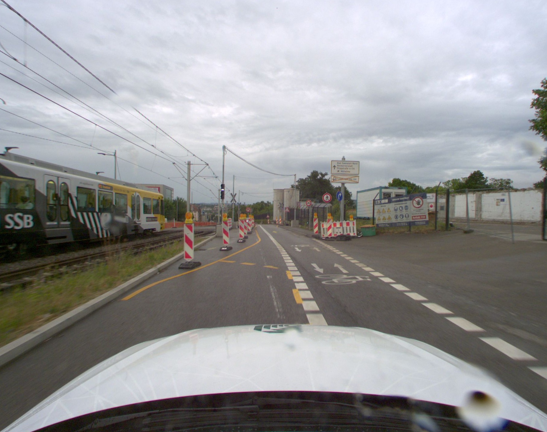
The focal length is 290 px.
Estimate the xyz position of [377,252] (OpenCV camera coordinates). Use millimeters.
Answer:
(4032, 1393, 11332)

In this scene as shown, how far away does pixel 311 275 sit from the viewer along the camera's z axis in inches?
286

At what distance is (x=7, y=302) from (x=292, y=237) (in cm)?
1645

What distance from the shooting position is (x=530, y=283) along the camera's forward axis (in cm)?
591

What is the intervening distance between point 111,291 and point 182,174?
89.6 feet

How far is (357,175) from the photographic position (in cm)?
1899

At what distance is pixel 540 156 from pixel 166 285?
5517 centimetres

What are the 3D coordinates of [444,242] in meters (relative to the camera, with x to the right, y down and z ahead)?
(6.85, 1.06, 11.62)

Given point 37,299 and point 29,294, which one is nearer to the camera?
point 37,299

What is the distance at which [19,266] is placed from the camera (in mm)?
9685

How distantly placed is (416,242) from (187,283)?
398 inches

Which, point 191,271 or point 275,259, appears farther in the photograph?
point 275,259

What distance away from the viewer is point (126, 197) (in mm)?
18238

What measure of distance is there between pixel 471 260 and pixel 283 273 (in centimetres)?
555

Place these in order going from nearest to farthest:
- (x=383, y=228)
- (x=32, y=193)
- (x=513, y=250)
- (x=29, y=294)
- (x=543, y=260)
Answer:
1. (x=29, y=294)
2. (x=543, y=260)
3. (x=513, y=250)
4. (x=32, y=193)
5. (x=383, y=228)

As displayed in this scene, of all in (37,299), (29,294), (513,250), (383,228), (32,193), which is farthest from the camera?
(383,228)

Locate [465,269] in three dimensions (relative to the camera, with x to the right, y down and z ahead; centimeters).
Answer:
(499, 136, 757)

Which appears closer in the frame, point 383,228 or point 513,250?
point 513,250

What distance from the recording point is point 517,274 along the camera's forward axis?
658 centimetres

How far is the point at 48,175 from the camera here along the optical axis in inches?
455

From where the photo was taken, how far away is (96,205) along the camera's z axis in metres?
14.9

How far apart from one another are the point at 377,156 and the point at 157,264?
1478cm

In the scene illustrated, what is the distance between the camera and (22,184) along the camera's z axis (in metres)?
13.1
